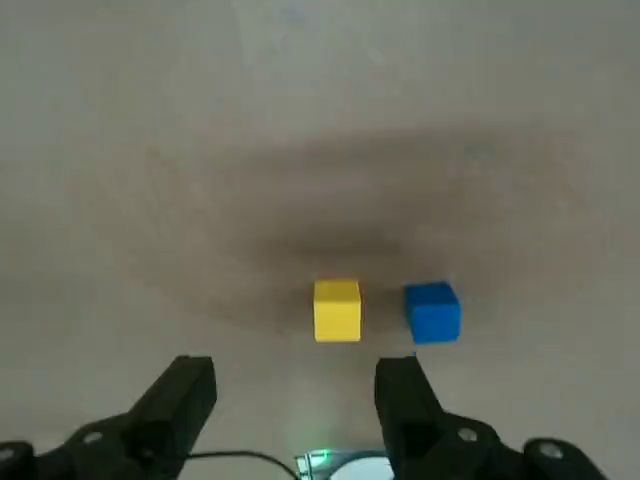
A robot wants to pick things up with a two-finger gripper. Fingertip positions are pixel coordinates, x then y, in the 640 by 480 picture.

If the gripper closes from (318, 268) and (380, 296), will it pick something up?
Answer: No

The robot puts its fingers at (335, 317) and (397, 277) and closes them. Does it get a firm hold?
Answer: No

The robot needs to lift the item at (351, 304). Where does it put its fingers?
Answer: [[305, 306], [367, 306]]

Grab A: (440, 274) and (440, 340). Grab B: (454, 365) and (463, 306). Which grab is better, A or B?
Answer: A

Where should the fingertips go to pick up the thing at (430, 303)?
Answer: [[395, 324], [467, 291]]

